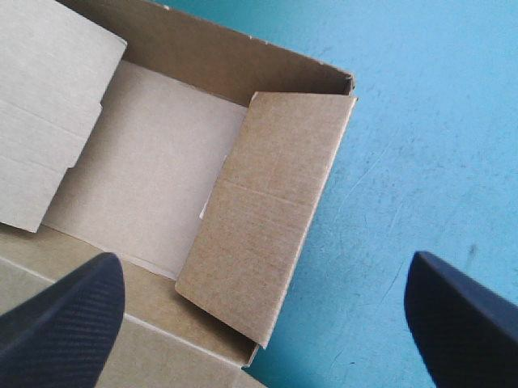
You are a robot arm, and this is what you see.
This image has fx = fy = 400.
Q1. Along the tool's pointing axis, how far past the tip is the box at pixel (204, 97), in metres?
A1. That'd be 0.286 m.

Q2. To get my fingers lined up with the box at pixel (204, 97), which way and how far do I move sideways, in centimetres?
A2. Roughly 5.5 cm left.

